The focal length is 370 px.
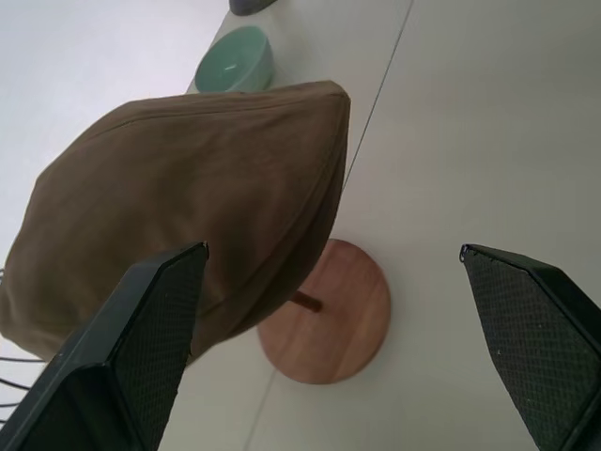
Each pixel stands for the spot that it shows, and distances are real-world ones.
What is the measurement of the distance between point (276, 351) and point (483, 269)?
297mm

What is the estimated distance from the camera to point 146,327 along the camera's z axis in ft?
0.22

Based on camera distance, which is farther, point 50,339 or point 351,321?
point 351,321

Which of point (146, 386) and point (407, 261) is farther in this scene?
point (407, 261)

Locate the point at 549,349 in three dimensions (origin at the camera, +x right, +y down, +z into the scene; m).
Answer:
(0.047, 0.023, 0.069)

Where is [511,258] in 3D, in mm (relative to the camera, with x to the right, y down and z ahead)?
(48, 7, 84)

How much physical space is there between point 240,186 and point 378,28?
1.517 feet

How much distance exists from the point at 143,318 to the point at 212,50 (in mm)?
606

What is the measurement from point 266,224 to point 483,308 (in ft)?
0.23

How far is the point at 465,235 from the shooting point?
32.2 centimetres

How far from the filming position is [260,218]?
128 millimetres

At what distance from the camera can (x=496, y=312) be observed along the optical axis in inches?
3.48

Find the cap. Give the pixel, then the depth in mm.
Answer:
(189, 206), 132 mm

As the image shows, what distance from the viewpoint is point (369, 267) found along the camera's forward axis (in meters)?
0.35

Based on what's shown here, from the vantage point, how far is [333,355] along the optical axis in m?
0.33

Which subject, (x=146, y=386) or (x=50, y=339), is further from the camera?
(x=50, y=339)

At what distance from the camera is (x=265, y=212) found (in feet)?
0.42

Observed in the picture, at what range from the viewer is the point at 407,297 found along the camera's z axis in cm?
32.7
